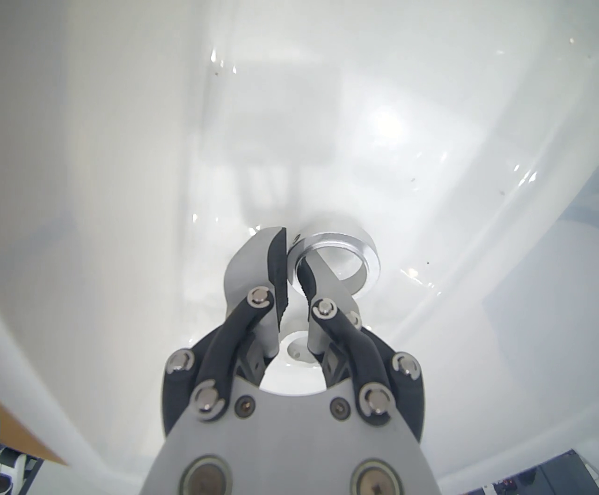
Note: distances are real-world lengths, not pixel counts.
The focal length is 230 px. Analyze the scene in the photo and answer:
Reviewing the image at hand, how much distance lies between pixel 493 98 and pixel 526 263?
115 millimetres

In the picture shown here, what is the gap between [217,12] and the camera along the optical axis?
3.17 inches

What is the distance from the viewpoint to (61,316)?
0.17 m

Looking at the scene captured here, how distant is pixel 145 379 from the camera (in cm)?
22.3

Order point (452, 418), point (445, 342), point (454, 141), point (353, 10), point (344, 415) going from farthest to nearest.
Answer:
point (452, 418), point (445, 342), point (454, 141), point (353, 10), point (344, 415)

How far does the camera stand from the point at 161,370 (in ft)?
0.70

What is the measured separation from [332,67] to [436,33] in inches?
1.73

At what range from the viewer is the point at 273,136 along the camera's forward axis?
10.5cm

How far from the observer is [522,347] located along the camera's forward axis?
208 millimetres

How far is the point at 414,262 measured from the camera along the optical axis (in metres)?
0.14

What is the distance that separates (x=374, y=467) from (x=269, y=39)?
0.14 meters

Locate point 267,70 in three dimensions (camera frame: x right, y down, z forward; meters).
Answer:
(-0.010, -0.076, 0.091)

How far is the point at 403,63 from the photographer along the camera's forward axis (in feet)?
0.29

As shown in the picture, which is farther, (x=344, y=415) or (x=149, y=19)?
(x=149, y=19)

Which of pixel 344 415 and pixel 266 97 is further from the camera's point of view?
pixel 266 97

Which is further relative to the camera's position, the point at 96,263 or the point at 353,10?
the point at 96,263

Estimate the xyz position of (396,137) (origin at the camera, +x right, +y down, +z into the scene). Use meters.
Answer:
(0.050, -0.054, 0.104)

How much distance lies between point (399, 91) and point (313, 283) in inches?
3.74

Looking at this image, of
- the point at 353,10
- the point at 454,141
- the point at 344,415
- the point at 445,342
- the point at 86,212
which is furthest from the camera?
the point at 445,342

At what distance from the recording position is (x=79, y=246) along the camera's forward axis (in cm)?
13.7

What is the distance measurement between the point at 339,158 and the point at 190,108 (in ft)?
0.24

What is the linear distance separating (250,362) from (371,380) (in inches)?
1.67

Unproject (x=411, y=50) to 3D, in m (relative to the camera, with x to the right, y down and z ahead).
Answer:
(0.049, -0.082, 0.086)
